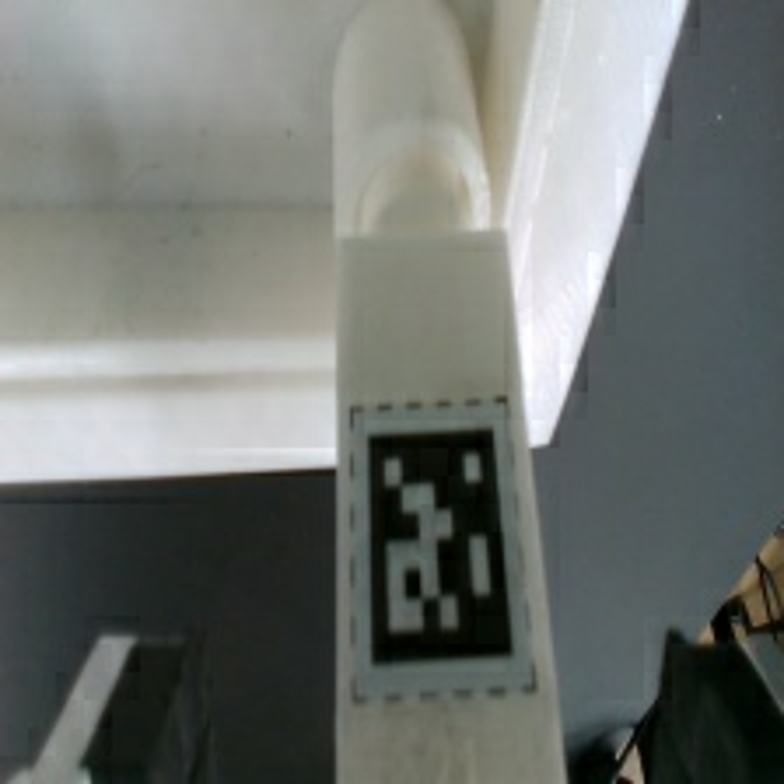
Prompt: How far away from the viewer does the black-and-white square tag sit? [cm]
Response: 8.1 centimeters

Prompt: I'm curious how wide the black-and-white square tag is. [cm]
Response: 2.4 centimeters

